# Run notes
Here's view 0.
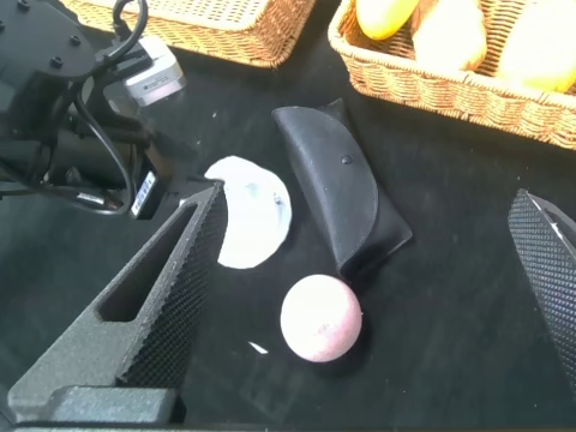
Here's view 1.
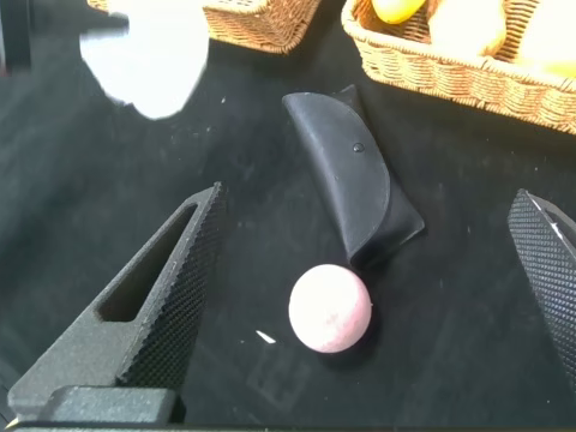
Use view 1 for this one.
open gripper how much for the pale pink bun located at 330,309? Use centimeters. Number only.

6.7

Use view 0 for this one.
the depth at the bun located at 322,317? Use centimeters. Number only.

30.4

